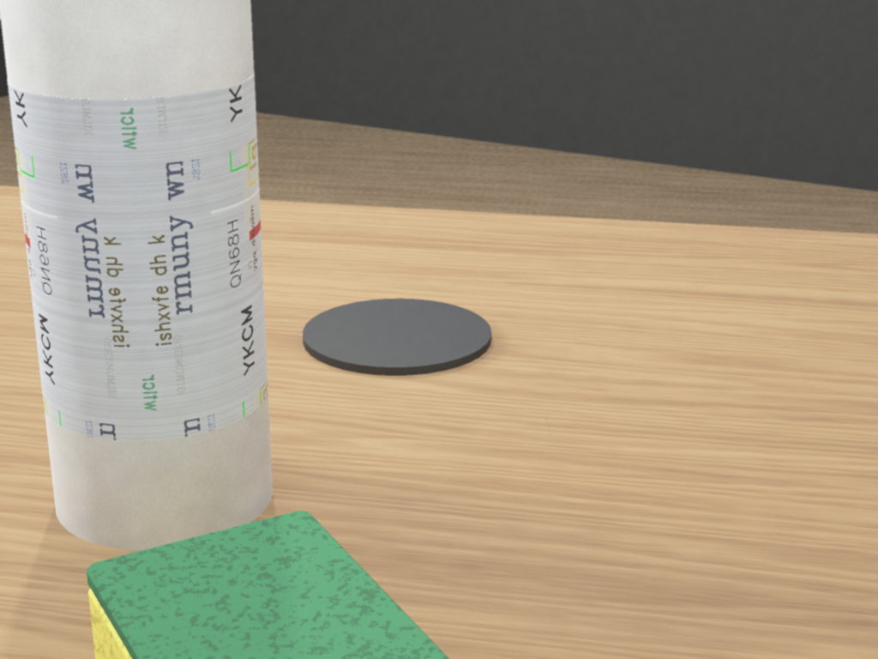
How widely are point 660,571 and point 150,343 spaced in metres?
0.178

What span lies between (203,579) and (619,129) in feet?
11.388

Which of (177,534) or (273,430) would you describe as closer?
(177,534)

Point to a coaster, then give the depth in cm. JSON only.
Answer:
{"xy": [397, 336], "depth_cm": 61.9}

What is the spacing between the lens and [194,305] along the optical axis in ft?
1.396

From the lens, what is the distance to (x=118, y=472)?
1.445 feet

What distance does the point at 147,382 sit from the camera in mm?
429

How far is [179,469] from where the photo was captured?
0.442 m

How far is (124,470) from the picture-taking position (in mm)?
440

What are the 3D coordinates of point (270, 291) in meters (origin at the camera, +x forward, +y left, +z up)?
(0.687, 0.085, 0.019)

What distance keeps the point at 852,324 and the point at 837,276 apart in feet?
0.232

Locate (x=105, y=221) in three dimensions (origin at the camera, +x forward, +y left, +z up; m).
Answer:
(0.409, 0.100, 0.032)

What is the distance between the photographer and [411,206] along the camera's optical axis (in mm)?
3322

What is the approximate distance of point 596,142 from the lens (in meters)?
3.785

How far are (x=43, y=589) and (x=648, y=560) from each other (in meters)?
0.194

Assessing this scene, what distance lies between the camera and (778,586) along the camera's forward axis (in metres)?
0.431

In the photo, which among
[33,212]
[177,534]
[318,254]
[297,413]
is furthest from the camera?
[318,254]

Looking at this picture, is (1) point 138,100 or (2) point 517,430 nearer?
(1) point 138,100
